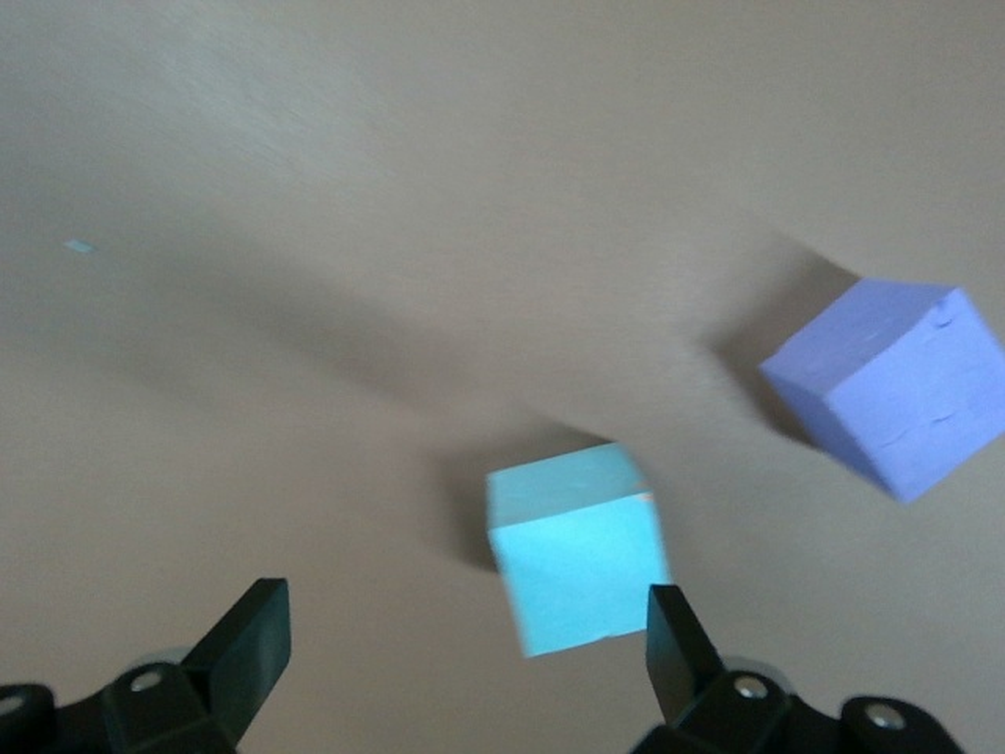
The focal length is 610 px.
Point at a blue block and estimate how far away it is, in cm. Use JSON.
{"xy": [891, 377], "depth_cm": 22.1}
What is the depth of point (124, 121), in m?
0.245
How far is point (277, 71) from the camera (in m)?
0.244
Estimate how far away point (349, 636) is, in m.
0.303
